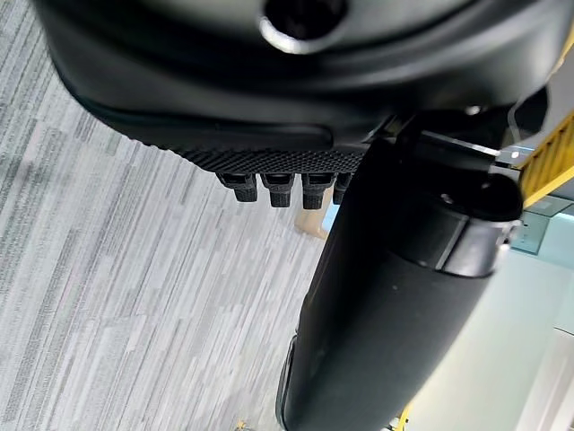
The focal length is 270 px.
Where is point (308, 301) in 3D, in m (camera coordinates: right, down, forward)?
(0.002, 0.018, 0.066)

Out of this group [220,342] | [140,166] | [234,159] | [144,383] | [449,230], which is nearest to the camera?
[449,230]

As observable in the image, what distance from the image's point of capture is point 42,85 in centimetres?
51.9

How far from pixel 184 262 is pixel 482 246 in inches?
42.76

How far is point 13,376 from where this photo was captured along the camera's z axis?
0.62 m

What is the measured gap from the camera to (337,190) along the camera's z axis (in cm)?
15.9

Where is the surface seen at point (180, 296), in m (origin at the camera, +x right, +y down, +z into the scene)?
(-0.462, 0.273, 1.057)

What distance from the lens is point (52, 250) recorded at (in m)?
0.62

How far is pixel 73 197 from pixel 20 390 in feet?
1.61

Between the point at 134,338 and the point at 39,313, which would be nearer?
the point at 39,313

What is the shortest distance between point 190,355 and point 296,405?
53.50 inches

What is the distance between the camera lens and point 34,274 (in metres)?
0.61

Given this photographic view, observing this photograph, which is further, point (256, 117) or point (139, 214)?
point (139, 214)

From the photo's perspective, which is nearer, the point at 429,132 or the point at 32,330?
the point at 429,132

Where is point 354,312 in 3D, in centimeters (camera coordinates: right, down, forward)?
(1.1, 1.7, 5.3)

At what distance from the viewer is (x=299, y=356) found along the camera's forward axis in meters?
0.07

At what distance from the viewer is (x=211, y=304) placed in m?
1.26

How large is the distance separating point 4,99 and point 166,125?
0.69 metres

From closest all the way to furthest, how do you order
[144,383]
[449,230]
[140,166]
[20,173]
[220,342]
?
[449,230] < [20,173] < [140,166] < [144,383] < [220,342]

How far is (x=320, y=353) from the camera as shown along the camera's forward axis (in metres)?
0.06

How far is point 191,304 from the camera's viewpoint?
3.709ft

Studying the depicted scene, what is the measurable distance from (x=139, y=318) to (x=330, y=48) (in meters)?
1.07
